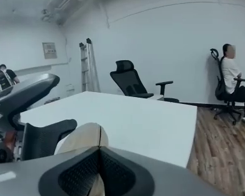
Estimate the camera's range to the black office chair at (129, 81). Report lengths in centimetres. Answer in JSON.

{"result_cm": 132.8}

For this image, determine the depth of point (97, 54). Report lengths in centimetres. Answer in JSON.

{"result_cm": 233.7}

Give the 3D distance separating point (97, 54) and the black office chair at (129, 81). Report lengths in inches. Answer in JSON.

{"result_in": 61.4}

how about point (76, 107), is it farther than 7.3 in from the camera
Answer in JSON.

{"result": true}

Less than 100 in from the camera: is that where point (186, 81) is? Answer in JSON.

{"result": true}

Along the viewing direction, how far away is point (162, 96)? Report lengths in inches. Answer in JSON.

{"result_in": 45.8}

